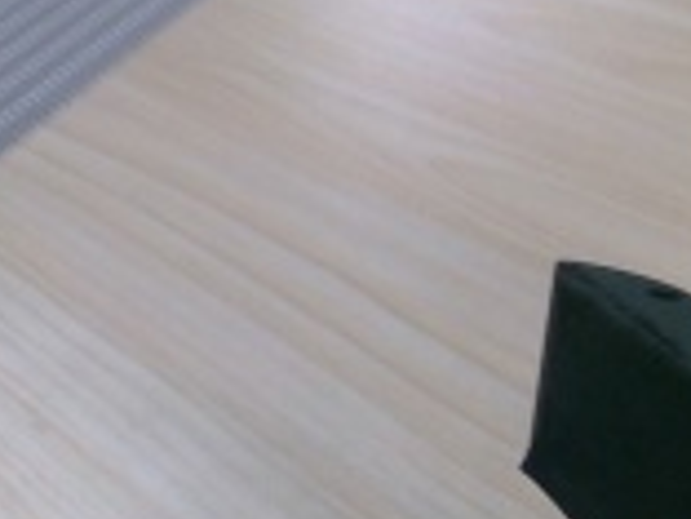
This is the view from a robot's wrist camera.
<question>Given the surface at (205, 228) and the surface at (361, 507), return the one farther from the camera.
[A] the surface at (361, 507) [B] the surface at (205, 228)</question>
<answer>B</answer>
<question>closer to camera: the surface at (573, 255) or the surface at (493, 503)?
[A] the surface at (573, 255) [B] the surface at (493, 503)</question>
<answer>B</answer>
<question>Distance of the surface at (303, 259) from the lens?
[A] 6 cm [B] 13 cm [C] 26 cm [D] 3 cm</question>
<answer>C</answer>
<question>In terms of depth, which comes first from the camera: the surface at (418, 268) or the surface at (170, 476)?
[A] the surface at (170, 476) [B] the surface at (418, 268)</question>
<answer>A</answer>
